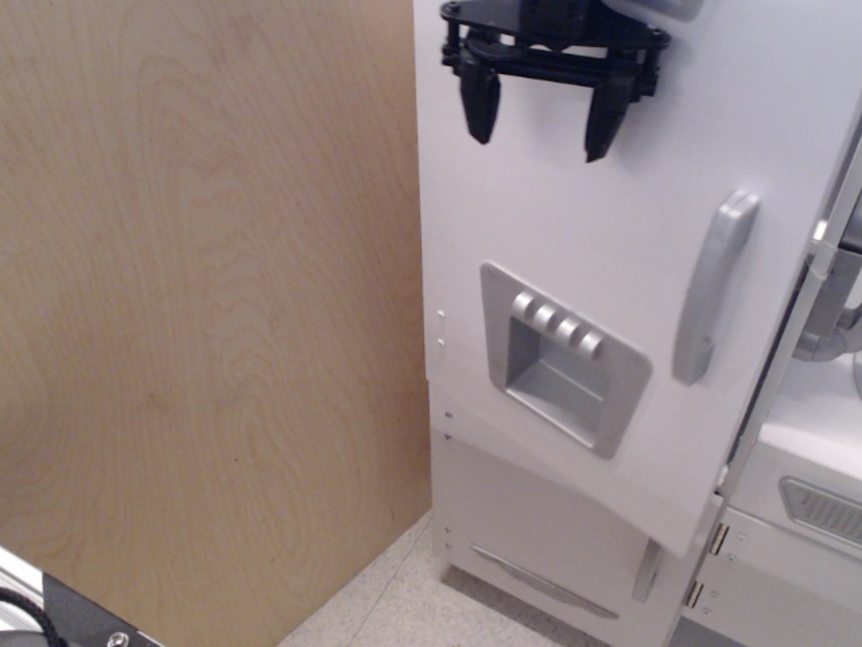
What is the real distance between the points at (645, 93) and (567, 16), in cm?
5.5
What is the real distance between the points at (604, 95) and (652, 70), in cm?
2.4
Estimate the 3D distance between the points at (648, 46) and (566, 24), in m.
0.04
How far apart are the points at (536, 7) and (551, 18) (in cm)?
0.8
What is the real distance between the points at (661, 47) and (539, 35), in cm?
5.4
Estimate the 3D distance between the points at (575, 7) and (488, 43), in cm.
5.3
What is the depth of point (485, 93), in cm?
39.0
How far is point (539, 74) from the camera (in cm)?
38.5
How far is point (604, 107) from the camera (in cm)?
37.8
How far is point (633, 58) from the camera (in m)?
0.37
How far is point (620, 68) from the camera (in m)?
0.37
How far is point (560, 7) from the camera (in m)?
0.35
